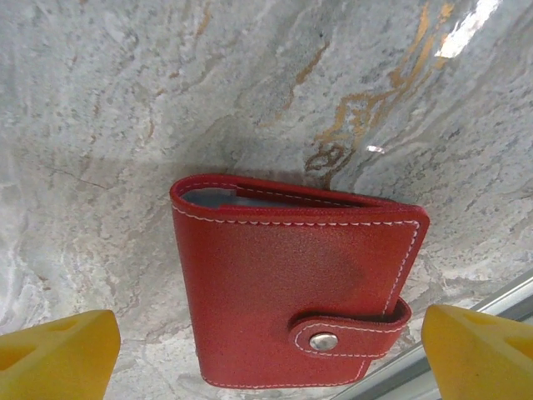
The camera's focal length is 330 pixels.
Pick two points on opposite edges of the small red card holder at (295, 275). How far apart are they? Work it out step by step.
Real span ≈ 7.8 cm
Edge pixels: (183, 275), (408, 307)
Span in pixels = √((408 - 183)² + (307 - 275)²) = 227 px
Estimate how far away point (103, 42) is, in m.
0.084
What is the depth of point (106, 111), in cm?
9.6
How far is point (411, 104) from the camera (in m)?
0.085
